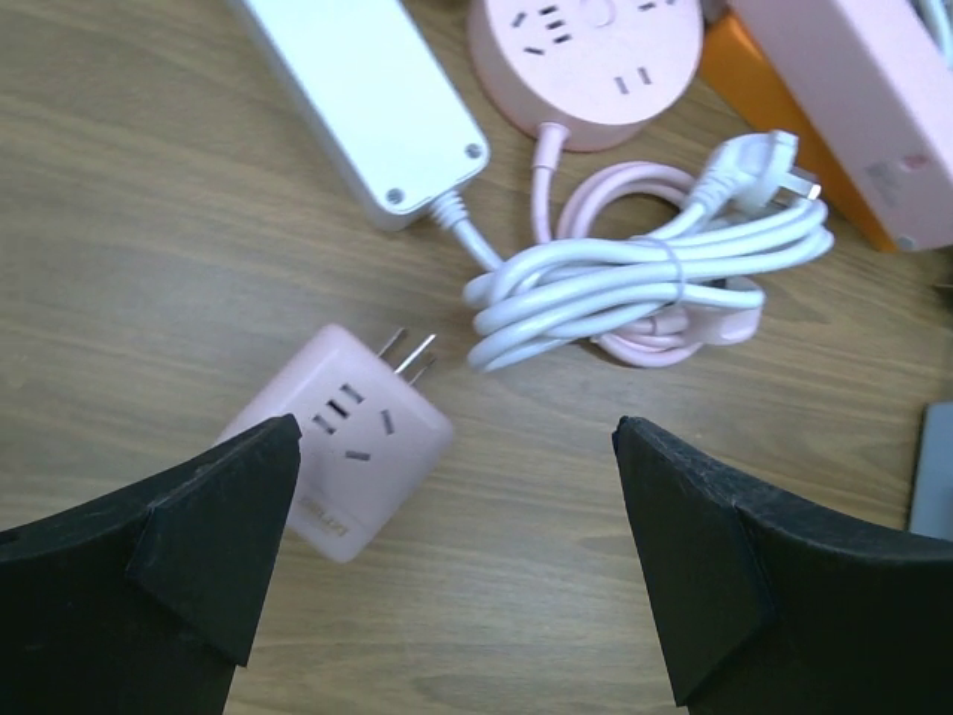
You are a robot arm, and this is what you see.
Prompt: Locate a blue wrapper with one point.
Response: not in view

Prompt: How much lateral travel brings the tool tip in line with the pink adapter seen at <346, 447> (inches)?
Response: left by 1.4 in

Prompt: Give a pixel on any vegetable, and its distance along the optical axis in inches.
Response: not in view

